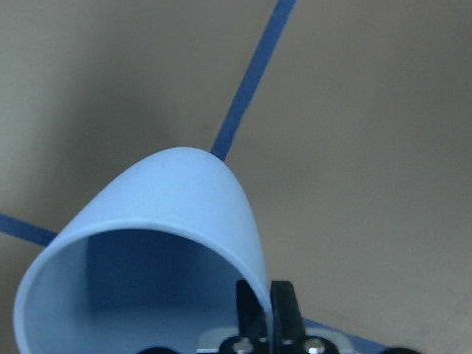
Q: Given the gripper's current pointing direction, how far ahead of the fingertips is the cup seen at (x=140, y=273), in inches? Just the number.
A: 1.9
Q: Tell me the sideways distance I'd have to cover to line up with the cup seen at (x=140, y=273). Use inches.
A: left by 2.1
